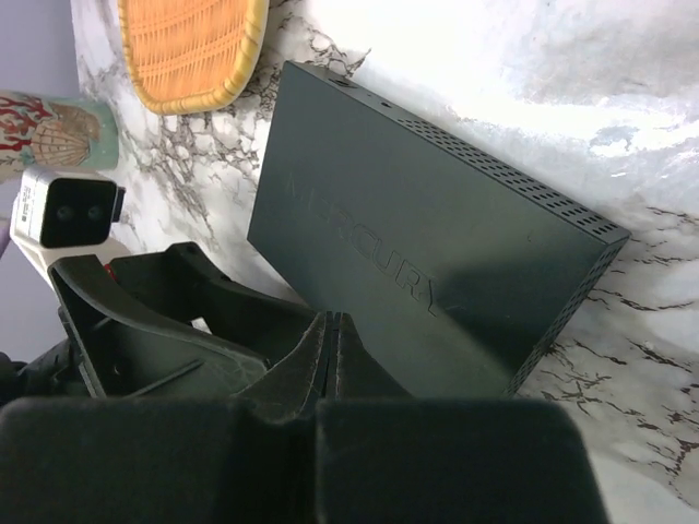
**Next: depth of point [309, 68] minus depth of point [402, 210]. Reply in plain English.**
In this image, point [309, 68] is behind point [402, 210] by roughly 3.2 cm.

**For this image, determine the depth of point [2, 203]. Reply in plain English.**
From the viewpoint of this photo, point [2, 203] is 55.5 cm away.

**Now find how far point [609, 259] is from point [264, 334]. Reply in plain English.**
As the crow flies, point [264, 334] to point [609, 259] is 15.8 cm.

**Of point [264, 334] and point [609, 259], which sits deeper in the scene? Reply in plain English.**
Depth comparison of point [264, 334] and point [609, 259]: the farther is point [264, 334].

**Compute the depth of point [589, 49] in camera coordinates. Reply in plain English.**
Seen from the camera, point [589, 49] lies at a depth of 12.9 cm.

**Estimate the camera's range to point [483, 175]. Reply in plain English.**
The range from the camera to point [483, 175] is 13.5 cm.

